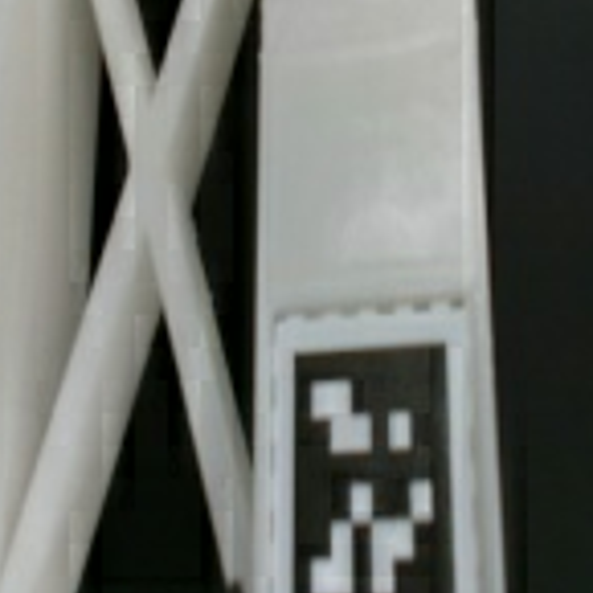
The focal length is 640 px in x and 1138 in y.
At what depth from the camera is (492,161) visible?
0.137m

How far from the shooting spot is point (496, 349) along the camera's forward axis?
0.136 meters

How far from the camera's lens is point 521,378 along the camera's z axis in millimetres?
135

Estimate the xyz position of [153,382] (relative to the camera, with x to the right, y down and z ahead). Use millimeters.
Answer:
(-31, 10, 141)

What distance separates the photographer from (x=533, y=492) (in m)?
0.134

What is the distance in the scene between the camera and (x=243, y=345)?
13.4 cm

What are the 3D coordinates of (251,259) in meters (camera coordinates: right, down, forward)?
(-0.009, -0.004, 0.134)

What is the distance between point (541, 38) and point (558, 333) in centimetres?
3.6

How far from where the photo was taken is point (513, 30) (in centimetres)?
13.7

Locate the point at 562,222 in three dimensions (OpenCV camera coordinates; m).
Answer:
(0.057, -0.009, 0.135)

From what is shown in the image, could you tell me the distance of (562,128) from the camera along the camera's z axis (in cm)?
13.6

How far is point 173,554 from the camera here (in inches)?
5.51

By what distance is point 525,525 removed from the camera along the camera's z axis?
0.134 meters

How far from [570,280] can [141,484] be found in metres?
0.095
